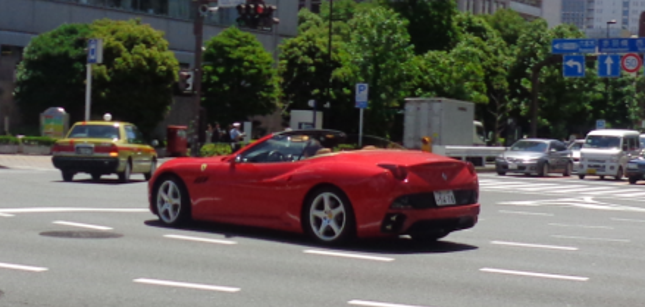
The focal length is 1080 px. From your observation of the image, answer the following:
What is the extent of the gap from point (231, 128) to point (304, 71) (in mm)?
8388

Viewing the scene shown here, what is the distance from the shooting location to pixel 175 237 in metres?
13.3

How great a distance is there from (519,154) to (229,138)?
13.8m

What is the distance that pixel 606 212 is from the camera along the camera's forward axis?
21148 mm

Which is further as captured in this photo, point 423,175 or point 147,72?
point 147,72

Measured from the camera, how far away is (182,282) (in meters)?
9.70

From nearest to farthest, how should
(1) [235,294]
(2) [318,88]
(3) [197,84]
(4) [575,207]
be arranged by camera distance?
(1) [235,294] → (4) [575,207] → (3) [197,84] → (2) [318,88]

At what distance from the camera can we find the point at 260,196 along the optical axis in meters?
13.2

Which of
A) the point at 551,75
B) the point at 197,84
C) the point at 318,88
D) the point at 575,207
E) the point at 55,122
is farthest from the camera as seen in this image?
the point at 551,75

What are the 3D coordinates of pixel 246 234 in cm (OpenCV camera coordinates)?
(-98, 103, 1377)

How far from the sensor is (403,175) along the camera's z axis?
12.2m

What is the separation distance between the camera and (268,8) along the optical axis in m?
32.1

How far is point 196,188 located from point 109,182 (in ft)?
39.4

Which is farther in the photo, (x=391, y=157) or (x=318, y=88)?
(x=318, y=88)

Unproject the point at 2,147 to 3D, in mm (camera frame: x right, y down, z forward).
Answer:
(-12646, -230, 42169)

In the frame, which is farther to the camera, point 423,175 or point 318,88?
point 318,88

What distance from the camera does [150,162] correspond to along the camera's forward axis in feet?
89.3

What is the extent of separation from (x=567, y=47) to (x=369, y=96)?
9.99 metres

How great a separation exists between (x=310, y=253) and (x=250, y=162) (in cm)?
198

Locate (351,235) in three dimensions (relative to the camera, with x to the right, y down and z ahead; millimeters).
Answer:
(337, 948, 12481)

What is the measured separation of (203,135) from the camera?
150ft

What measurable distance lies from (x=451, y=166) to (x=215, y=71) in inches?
1587

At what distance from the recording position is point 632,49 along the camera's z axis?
45768 mm
